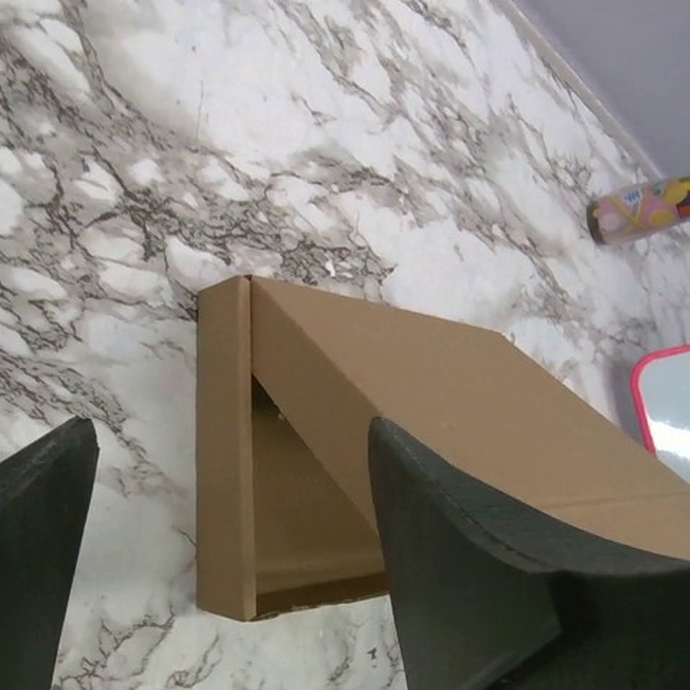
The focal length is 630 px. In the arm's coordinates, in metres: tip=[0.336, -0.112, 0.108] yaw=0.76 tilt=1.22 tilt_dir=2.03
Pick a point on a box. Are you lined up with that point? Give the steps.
Box: at (319, 360)
Spot straight below the gripper: (64, 456)
Offset right in the picture ≈ 0.062 m
Offset up in the picture ≈ 0.032 m
Picture right, in the arm's axes = (cos(yaw), sin(yaw)) = (cos(0.76), sin(0.76)) = (0.725, 0.689)
Picture up, in the arm's axes = (-sin(yaw), cos(yaw)) = (-0.689, 0.725)
Move = offset right × picture right + offset up × picture up = 0.062 × (0.725, 0.689) + 0.032 × (-0.689, 0.725) = (0.023, 0.066) m
Target = tip + move = (0.336, -0.112) + (0.023, 0.066) = (0.359, -0.046) m
Length of the move = √(0.023² + 0.066²) = 0.070 m
Lined up (within 0.02 m)? 0.070 ≥ 0.02, so no
